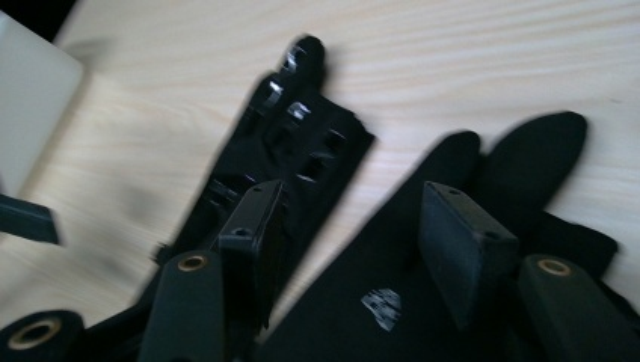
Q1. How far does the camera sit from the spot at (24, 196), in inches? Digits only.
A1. 16.1

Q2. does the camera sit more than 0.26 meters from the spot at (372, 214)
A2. nope

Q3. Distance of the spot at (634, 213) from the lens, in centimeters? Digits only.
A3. 11.2

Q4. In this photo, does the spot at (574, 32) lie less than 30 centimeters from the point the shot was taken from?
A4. yep

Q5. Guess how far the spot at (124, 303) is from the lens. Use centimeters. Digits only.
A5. 23.4

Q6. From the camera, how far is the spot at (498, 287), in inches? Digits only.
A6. 2.7

